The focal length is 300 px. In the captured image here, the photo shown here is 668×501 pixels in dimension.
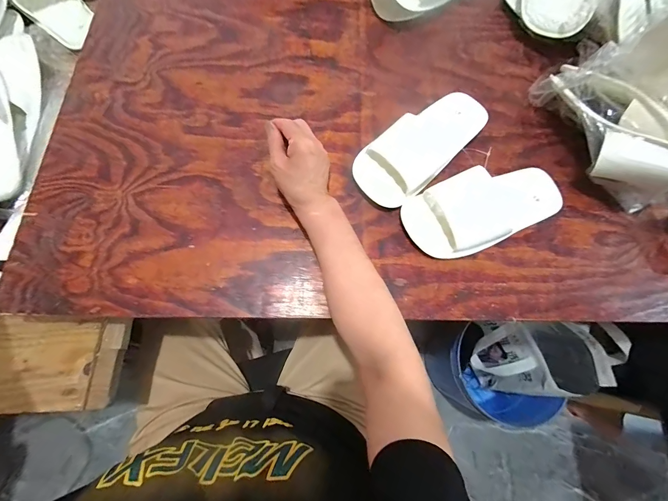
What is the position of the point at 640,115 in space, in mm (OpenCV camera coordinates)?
(410, -181, 406)

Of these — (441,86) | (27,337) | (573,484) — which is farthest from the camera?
(573,484)

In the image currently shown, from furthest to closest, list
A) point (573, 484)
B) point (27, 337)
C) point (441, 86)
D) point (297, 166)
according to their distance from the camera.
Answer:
point (573, 484) → point (441, 86) → point (27, 337) → point (297, 166)

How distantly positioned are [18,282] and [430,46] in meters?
0.69

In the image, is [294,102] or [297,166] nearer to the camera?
[297,166]

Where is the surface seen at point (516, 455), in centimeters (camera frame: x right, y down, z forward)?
(55.5, 62.2, 92.4)

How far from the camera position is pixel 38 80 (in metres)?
0.47

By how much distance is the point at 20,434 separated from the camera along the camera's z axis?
0.87 meters

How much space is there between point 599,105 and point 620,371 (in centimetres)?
65.7

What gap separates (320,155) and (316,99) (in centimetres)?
16.9

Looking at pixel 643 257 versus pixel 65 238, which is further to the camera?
pixel 643 257

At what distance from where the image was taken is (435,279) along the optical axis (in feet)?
1.30

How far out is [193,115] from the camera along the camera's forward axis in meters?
0.45

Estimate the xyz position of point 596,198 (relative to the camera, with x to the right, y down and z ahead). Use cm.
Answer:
(38.3, -7.6, 44.4)

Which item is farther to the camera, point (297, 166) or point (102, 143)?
point (102, 143)

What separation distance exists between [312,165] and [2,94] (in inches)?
18.55

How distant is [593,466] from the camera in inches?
36.79

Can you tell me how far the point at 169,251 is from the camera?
0.39m

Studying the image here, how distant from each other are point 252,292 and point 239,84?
32.9 cm

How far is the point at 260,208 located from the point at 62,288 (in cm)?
25.2

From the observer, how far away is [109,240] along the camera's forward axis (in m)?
0.39

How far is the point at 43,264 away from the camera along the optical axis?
369 millimetres

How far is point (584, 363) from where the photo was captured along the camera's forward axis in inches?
26.97
